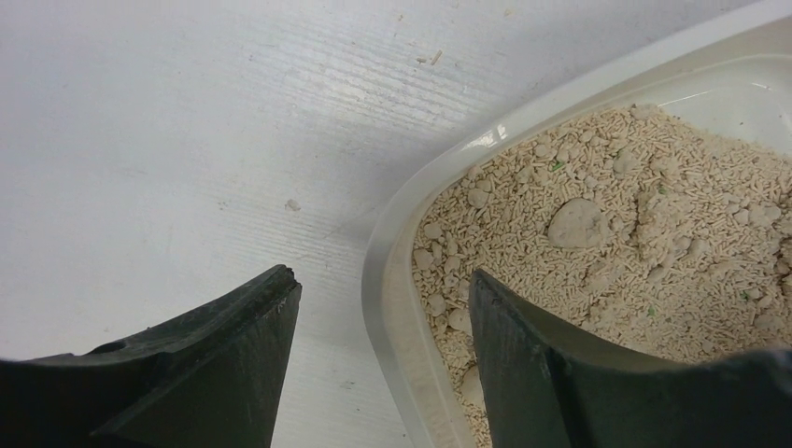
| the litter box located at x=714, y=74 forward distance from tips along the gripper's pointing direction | 0.12 m |
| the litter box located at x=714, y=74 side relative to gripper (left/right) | right |
